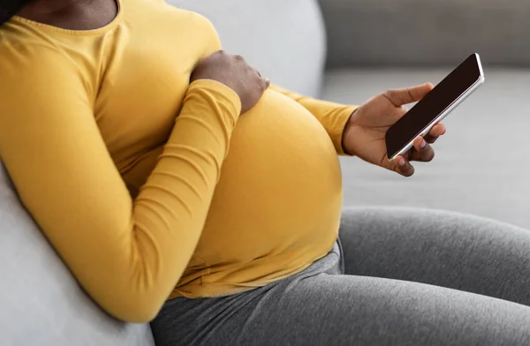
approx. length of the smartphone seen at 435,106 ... 14.2 cm
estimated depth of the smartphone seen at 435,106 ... 116.0 cm
